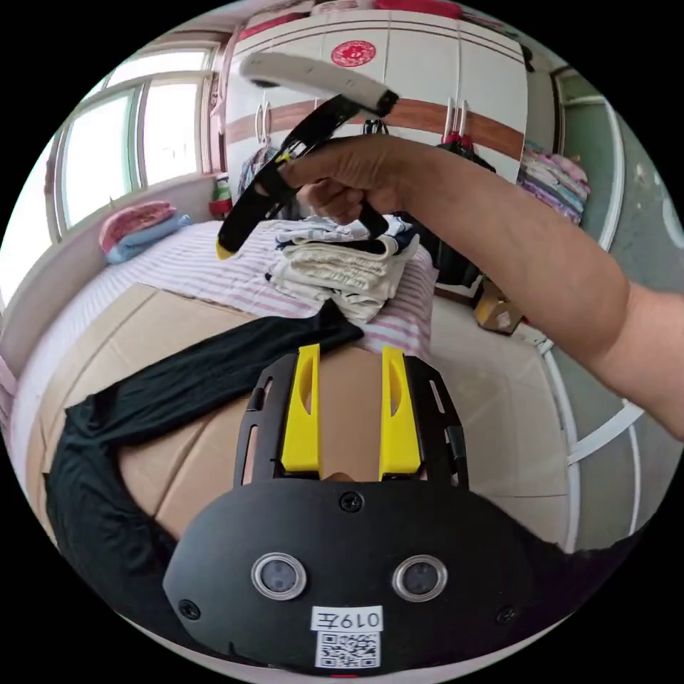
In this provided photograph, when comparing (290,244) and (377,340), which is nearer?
(377,340)

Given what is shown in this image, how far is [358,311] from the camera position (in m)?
0.504

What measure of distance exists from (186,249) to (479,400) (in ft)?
7.580

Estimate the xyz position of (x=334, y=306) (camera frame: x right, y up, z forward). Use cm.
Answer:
(-2.6, 10.2, 50.8)

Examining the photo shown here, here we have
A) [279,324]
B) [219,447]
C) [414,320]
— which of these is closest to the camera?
[219,447]

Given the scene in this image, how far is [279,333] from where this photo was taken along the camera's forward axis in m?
0.423

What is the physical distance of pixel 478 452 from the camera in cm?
102.8

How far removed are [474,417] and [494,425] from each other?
17.7 centimetres

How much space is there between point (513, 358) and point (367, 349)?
195.7 cm

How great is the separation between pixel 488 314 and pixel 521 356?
571 millimetres

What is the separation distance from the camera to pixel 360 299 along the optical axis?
50.3 cm

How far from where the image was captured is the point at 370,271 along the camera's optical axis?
47.0 centimetres

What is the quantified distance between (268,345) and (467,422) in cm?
135.4

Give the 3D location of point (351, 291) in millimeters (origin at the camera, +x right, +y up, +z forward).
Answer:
(18, 140, 502)

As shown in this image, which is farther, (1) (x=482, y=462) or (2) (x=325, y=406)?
(1) (x=482, y=462)

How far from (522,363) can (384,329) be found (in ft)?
6.425

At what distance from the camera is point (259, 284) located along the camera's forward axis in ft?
2.065

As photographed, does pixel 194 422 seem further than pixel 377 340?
No

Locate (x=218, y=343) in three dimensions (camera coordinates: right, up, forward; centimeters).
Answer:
(-28.1, 0.8, 39.5)

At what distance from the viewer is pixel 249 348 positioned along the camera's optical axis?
0.388 meters

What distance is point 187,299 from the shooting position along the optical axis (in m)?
0.536

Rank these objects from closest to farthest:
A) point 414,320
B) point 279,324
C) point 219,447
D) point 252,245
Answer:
point 219,447 < point 279,324 < point 414,320 < point 252,245

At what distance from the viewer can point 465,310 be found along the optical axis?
196.4 centimetres
